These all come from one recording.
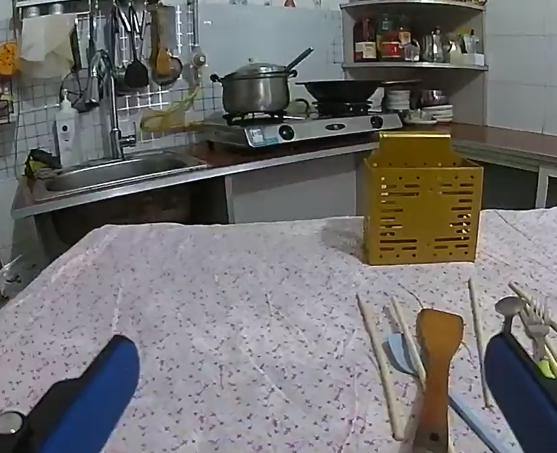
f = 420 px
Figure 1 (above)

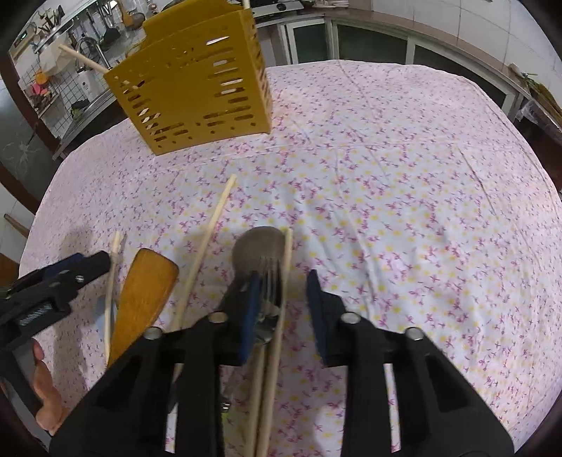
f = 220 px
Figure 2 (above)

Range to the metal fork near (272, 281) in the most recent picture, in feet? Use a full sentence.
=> The z-distance from the camera to the metal fork near (272, 281) in the most recent picture is 0.4 feet.
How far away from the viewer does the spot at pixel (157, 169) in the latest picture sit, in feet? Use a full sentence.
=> The z-distance from the camera to the spot at pixel (157, 169) in the latest picture is 0.7 feet.
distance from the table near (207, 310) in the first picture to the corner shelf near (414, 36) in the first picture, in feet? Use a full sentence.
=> Measured point to point, the table near (207, 310) in the first picture and the corner shelf near (414, 36) in the first picture are 6.6 feet apart.
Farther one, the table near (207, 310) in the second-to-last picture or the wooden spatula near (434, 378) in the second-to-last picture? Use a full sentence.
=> Depth comparison of the table near (207, 310) in the second-to-last picture and the wooden spatula near (434, 378) in the second-to-last picture: the farther is the table.
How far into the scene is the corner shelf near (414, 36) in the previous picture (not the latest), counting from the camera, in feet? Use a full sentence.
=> The corner shelf near (414, 36) in the previous picture (not the latest) appears at a camera distance of 6.4 feet.
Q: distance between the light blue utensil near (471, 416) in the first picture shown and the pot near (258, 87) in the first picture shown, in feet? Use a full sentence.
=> The segment joining the light blue utensil near (471, 416) in the first picture shown and the pot near (258, 87) in the first picture shown has a length of 4.2 feet.
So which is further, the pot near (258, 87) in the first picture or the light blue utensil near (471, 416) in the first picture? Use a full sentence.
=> Between the pot near (258, 87) in the first picture and the light blue utensil near (471, 416) in the first picture, the one lying at greater depth is the pot.
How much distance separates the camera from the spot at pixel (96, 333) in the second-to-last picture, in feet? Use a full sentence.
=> The camera is separated from the spot at pixel (96, 333) in the second-to-last picture by 1.3 feet.
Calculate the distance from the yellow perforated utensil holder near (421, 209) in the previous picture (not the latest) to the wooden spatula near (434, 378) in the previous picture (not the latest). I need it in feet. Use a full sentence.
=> The yellow perforated utensil holder near (421, 209) in the previous picture (not the latest) and the wooden spatula near (434, 378) in the previous picture (not the latest) are 0.8 feet apart.
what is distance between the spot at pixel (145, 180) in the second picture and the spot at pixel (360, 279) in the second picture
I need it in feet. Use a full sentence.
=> The distance from the spot at pixel (145, 180) in the second picture to the spot at pixel (360, 279) in the second picture is 0.8 feet.
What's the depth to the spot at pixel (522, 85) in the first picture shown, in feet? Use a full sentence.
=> The estimated depth of the spot at pixel (522, 85) in the first picture shown from the camera is 5.5 feet.
